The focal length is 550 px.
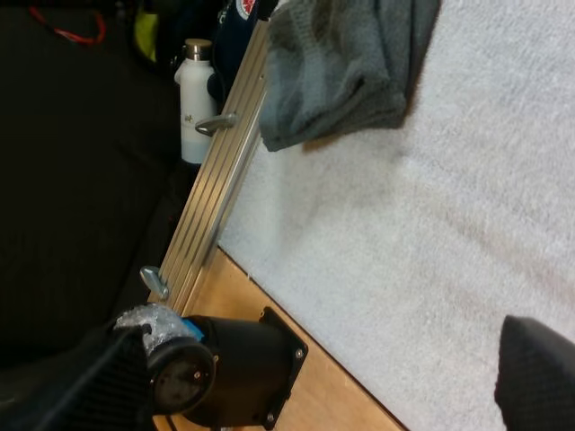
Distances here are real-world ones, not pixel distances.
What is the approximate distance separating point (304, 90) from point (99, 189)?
34.05 inches

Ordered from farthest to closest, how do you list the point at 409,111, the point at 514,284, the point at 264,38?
the point at 264,38, the point at 409,111, the point at 514,284

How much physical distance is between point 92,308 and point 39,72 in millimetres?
549

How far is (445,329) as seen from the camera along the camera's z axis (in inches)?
15.84

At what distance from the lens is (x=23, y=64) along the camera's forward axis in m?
1.085

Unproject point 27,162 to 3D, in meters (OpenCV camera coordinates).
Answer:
(-0.551, -0.126, 1.140)

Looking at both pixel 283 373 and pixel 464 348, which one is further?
pixel 283 373

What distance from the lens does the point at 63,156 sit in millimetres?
1176

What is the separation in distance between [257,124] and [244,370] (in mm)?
300

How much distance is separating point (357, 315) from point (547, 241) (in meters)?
0.176

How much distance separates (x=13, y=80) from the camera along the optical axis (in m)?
1.082

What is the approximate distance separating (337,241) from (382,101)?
0.139 meters

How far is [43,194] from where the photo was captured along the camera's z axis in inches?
46.25

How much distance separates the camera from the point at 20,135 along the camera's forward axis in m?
1.118

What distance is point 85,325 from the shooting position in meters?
1.317

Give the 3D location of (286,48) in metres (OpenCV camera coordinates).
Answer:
(-0.008, -0.170, 0.530)

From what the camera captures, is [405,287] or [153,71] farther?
[153,71]

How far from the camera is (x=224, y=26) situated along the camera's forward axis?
3.432 feet

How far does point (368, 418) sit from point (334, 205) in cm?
19.3

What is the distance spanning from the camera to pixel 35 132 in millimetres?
1133

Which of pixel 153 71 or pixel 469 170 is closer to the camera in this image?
pixel 469 170

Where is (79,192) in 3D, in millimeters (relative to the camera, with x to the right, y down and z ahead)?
(-474, -69, 1217)

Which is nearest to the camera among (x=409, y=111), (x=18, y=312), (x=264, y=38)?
(x=409, y=111)
